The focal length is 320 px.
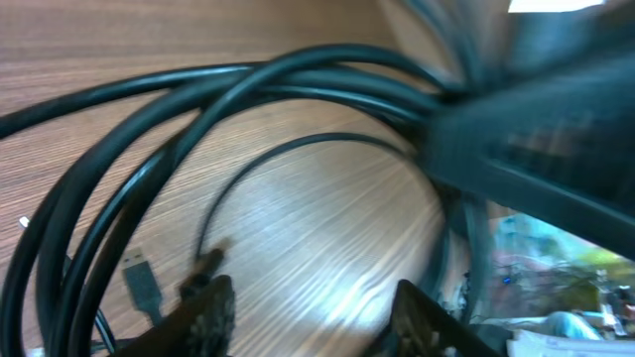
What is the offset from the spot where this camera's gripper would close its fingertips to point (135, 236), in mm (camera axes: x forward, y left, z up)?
(197, 166, -19)

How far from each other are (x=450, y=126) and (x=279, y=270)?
0.349 m

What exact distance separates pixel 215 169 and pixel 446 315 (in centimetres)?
33.7

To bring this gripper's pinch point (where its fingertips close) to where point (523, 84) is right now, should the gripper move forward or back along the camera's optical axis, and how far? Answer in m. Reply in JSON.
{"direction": "back", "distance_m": 0.028}

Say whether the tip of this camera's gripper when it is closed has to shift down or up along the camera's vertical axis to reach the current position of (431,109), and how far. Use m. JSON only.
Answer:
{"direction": "up", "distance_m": 0.051}

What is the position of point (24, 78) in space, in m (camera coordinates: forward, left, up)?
(0.271, 0.250, 0.086)

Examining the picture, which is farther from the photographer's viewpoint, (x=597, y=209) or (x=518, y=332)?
(x=518, y=332)

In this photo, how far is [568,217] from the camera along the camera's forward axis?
0.242ft

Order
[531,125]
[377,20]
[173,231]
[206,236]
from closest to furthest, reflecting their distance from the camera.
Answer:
[531,125] → [173,231] → [206,236] → [377,20]

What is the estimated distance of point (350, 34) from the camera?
2.272 feet

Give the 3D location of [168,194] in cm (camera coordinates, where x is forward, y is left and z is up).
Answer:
(32.5, 15.2, -1.6)

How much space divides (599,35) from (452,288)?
26.19 inches

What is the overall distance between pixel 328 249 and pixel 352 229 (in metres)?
0.064

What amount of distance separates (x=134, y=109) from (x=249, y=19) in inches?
9.79

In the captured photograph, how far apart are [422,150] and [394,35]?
89.0cm

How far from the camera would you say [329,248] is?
0.457 metres

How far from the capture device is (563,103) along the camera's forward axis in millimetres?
64

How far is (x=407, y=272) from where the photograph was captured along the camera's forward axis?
567 millimetres

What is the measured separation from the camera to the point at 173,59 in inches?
14.75

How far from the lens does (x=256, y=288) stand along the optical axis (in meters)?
0.361

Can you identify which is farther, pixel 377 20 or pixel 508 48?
pixel 377 20

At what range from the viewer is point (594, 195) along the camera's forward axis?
0.071 metres

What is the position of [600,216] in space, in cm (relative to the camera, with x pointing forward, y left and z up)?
(7.2, -6.4, -0.8)

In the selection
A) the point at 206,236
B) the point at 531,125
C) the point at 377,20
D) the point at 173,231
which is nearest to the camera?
the point at 531,125

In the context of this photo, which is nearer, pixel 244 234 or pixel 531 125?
pixel 531 125

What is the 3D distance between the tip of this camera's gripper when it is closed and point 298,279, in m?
0.323

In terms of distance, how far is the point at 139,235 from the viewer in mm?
296
